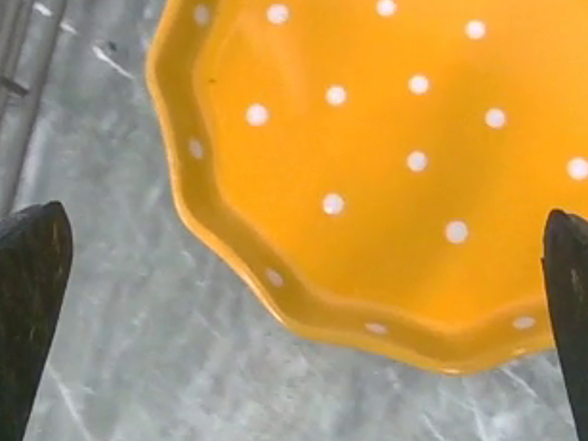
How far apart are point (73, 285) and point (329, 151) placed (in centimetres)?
18.5

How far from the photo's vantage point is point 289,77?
0.278 meters

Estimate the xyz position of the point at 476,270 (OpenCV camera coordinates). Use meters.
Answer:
(0.058, 0.015, 0.262)

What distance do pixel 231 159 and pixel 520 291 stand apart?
4.00 inches

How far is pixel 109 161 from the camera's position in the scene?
411 millimetres

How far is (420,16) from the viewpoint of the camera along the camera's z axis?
0.914 feet

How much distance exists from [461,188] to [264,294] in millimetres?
73

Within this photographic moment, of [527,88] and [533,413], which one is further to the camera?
[533,413]

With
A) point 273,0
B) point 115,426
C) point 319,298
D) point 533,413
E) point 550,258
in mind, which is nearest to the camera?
point 550,258

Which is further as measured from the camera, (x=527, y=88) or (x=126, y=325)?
(x=126, y=325)

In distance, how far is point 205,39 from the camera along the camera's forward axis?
27.8cm

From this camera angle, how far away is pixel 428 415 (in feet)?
1.218

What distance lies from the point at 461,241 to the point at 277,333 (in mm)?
144

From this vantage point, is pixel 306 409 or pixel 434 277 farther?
pixel 306 409

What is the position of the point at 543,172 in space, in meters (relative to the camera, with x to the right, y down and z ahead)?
(0.082, -0.016, 0.266)

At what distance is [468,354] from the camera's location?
9.84 inches

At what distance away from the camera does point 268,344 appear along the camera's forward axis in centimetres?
38.7

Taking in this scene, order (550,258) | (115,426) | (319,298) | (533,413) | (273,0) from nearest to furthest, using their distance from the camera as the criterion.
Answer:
1. (550,258)
2. (319,298)
3. (273,0)
4. (533,413)
5. (115,426)

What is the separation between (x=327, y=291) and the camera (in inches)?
10.34

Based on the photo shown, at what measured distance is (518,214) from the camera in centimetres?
26.4

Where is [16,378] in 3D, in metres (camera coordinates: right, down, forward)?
(-0.042, 0.024, 0.131)

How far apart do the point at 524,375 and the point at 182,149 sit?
19.4 cm

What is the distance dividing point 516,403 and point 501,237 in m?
0.130
